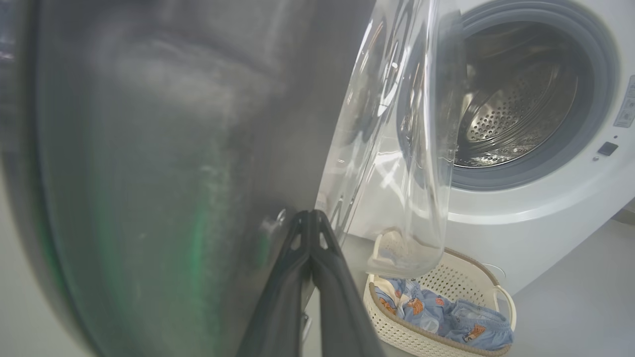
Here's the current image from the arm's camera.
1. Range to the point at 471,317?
18.9 inches
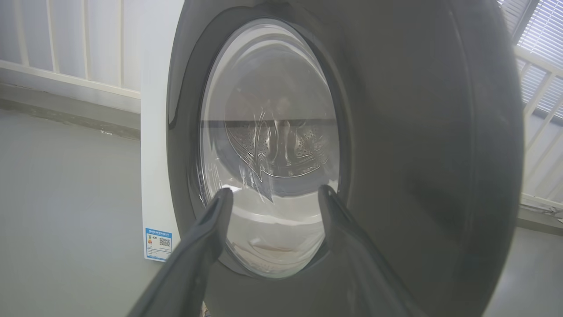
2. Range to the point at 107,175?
34.7 inches
